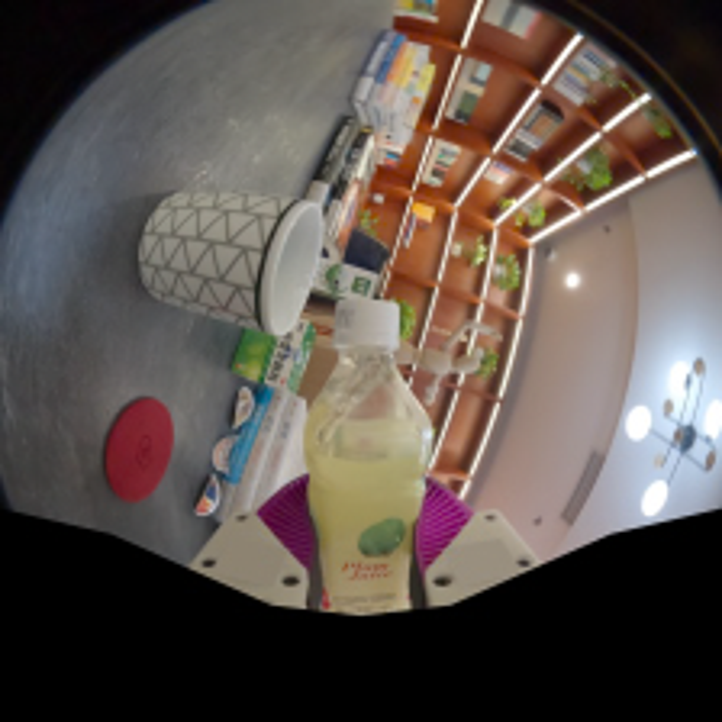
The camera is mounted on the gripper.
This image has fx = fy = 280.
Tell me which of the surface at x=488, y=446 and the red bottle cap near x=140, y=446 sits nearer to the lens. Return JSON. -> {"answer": "red bottle cap near x=140, y=446"}
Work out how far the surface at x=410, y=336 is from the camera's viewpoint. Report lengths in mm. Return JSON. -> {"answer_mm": 2443}
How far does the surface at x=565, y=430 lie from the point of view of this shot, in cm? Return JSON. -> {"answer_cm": 158.1}
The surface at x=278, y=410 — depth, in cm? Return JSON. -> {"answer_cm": 39.9}
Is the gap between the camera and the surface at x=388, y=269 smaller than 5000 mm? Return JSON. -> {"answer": true}
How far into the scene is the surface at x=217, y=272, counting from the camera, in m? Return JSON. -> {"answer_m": 0.112}
